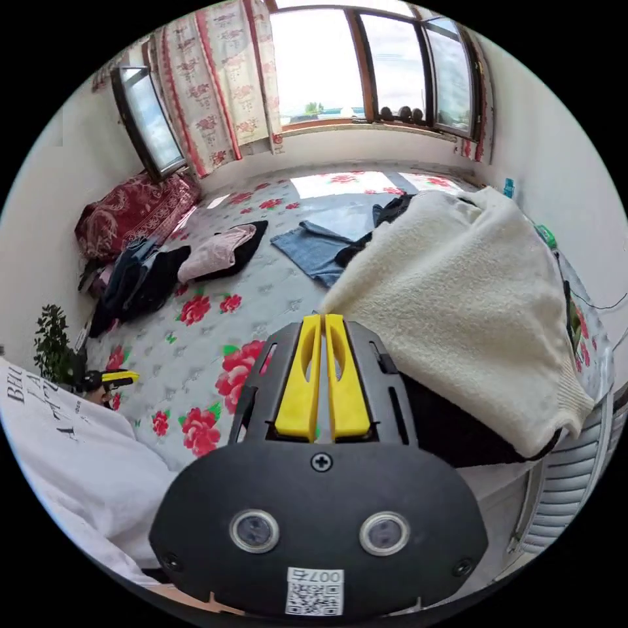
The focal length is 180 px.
Q1. Based on this photo, what's the distance between the spot at pixel (235, 313) and the spot at pixel (189, 211)? Use centimeters.
A1. Around 136.4 cm.

Q2. Who is nearer to the camera, the spot at pixel (339, 222) or the spot at pixel (235, 313)?
A2. The spot at pixel (235, 313).

Q3. By what amount is the spot at pixel (303, 222) deeper than the spot at pixel (229, 252)? Use centimeters.
A3. Around 13.1 cm.

